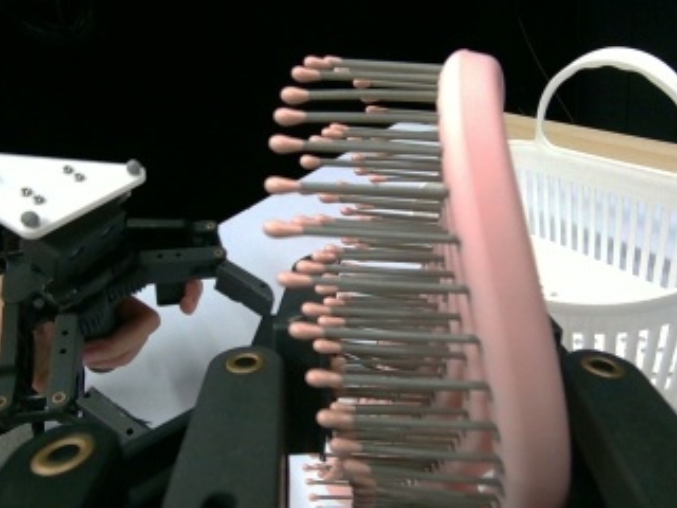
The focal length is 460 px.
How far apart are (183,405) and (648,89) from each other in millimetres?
1307

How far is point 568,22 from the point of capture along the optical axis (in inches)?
45.74

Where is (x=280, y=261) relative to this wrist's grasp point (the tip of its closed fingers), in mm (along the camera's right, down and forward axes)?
(-67, 1, 329)

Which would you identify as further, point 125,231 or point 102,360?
point 102,360

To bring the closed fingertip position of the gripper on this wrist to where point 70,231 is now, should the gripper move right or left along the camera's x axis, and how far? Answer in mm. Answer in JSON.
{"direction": "left", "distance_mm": 142}

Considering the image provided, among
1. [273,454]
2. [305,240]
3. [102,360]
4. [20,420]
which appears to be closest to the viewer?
[273,454]

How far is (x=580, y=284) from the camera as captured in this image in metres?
0.28

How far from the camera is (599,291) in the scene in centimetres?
27.3

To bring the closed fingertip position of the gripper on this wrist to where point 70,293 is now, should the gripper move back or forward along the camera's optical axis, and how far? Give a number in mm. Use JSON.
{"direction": "forward", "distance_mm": 126}

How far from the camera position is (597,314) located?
6.89 inches

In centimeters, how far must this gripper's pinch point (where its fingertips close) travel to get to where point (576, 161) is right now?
19.8

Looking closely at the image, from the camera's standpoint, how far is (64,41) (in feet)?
2.78

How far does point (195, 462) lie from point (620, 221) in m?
0.27

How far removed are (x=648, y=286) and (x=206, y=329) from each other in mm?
328

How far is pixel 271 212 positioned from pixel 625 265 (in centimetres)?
35.8

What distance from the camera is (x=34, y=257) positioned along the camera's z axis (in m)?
0.23

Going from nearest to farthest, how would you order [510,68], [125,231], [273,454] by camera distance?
[273,454], [125,231], [510,68]

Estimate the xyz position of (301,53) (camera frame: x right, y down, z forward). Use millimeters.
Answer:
(-85, -462, 1061)

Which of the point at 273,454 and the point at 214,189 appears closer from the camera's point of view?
the point at 273,454

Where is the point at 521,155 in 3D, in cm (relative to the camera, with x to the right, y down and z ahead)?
(11.6, -6.2, 28.8)

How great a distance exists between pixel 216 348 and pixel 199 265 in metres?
0.12

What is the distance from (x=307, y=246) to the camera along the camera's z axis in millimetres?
446

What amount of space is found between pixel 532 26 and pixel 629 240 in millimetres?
1207

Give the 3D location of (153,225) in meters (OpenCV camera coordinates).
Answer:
(-0.110, -0.017, 0.276)

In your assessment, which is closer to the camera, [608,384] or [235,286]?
[608,384]

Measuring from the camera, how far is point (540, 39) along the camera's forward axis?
4.052ft

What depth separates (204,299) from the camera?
43.6 centimetres
